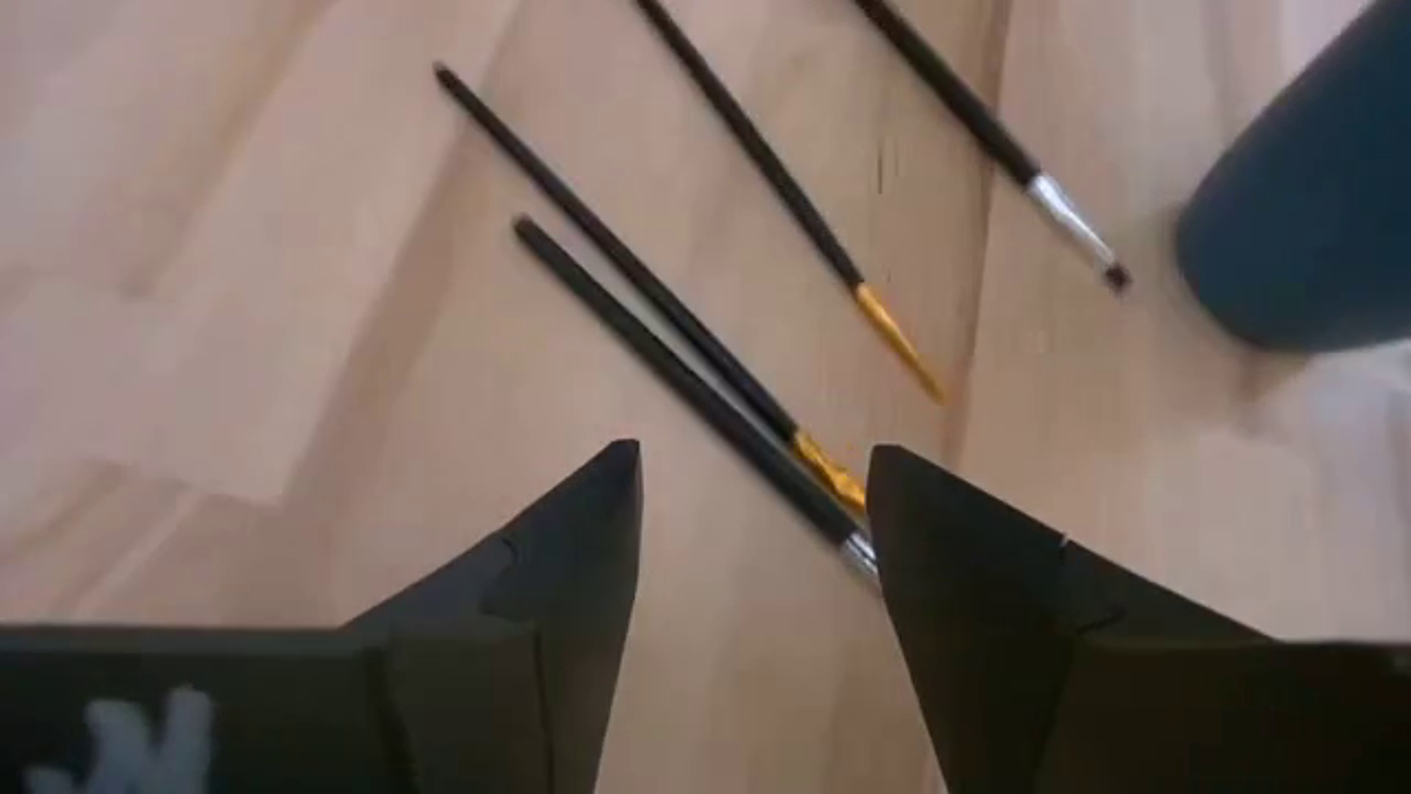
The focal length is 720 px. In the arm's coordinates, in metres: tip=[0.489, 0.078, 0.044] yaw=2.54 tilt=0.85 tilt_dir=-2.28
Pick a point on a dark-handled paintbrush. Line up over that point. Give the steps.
Dark-handled paintbrush: at (810, 499)
Going straight down, the gripper lands at: (722, 589)
Error right in the image ~ 0.019 m
Error up in the image ~ 0.019 m
Image right, in the arm's axes = (cos(yaw), sin(yaw)) = (cos(2.54), sin(2.54)) = (-0.824, 0.566)
Image up, in the arm's axes = (-sin(yaw), cos(yaw)) = (-0.566, -0.824)
Move = error right * image right + error up * image up = 0.019 * (-0.824, 0.566) + 0.019 * (-0.566, -0.824) = (-0.026, -0.005) m
New position = tip + move = (0.489, 0.078) + (-0.026, -0.005) = (0.463, 0.073) m
Distance to move = sqrt((-0.026)**2 + (-0.005)**2) = 0.026 m
Lined up to begin with (within 0.02 m)? 0.026 >= 0.02, so no
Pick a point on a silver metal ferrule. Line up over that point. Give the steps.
Silver metal ferrule: at (1046, 190)
Going straight down, the gripper lands at: (722, 589)
Error right in the image ~ 0.089 m
Error up in the image ~ 0.109 m
Image right, in the arm's axes = (cos(yaw), sin(yaw)) = (cos(2.54), sin(2.54)) = (-0.824, 0.566)
Image up, in the arm's axes = (-sin(yaw), cos(yaw)) = (-0.566, -0.824)
Move = error right * image right + error up * image up = 0.089 * (-0.824, 0.566) + 0.109 * (-0.566, -0.824) = (-0.135, -0.039) m
New position = tip + move = (0.489, 0.078) + (-0.135, -0.039) = (0.354, 0.039) m
Distance to move = sqrt((-0.135)**2 + (-0.039)**2) = 0.141 m
Lined up to begin with (within 0.02 m)? 0.141 >= 0.02, so no
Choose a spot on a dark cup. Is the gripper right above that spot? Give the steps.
Dark cup: at (1295, 221)
Going straight down, the gripper lands at: (722, 589)
Error right in the image ~ 0.129 m
Error up in the image ~ 0.080 m
Image right, in the arm's axes = (cos(yaw), sin(yaw)) = (cos(2.54), sin(2.54)) = (-0.824, 0.566)
Image up, in the arm's axes = (-sin(yaw), cos(yaw)) = (-0.566, -0.824)
Move = error right * image right + error up * image up = 0.129 * (-0.824, 0.566) + 0.080 * (-0.566, -0.824) = (-0.152, 0.007) m
New position = tip + move = (0.489, 0.078) + (-0.152, 0.007) = (0.337, 0.085) m
Distance to move = sqrt((-0.152)**2 + 0.007**2) = 0.152 m
Lined up (within 0.02 m)? 0.152 >= 0.02, so no
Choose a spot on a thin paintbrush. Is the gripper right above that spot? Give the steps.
Thin paintbrush: at (757, 146)
Going straight down, the gripper lands at: (722, 589)
Error right in the image ~ 0.008 m
Error up in the image ~ 0.112 m
Image right, in the arm's axes = (cos(yaw), sin(yaw)) = (cos(2.54), sin(2.54)) = (-0.824, 0.566)
Image up, in the arm's axes = (-sin(yaw), cos(yaw)) = (-0.566, -0.824)
Move = error right * image right + error up * image up = 0.008 * (-0.824, 0.566) + 0.112 * (-0.566, -0.824) = (-0.070, -0.088) m
New position = tip + move = (0.489, 0.078) + (-0.070, -0.088) = (0.419, -0.010) m
Distance to move = sqrt((-0.070)**2 + (-0.088)**2) = 0.112 m
Lined up (within 0.02 m)? 0.112 >= 0.02, so no
